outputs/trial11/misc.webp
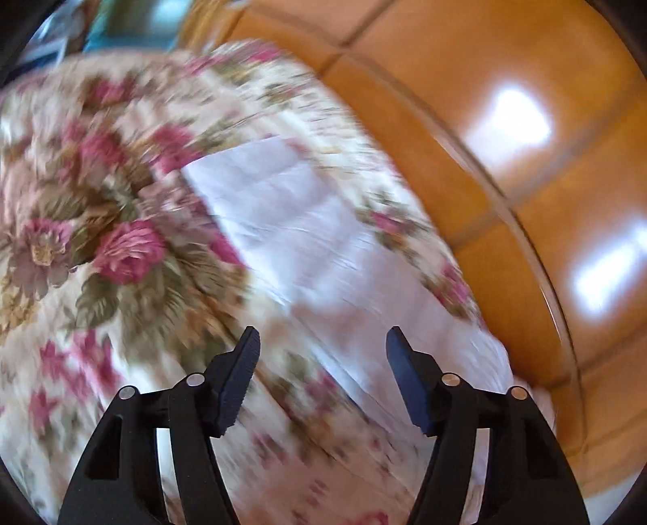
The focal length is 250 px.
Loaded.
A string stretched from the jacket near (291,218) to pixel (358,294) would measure 8 cm.
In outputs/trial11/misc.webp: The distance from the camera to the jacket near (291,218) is 20 cm.
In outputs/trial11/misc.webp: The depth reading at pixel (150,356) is 11 cm.
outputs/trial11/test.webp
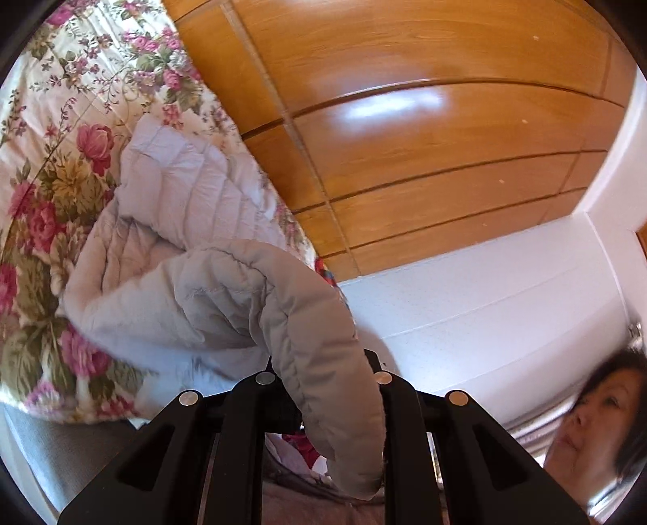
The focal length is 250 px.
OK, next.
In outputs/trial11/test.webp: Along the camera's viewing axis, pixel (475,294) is 132 cm out.
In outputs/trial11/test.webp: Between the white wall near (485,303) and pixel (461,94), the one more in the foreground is pixel (461,94).
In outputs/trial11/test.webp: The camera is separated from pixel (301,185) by 81 cm.
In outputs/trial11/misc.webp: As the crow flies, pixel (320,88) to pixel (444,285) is 36 cm.
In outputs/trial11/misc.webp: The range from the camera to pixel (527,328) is 31 cm.
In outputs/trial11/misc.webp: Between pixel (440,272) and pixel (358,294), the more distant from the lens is pixel (440,272).
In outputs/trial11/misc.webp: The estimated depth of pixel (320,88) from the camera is 33 cm.
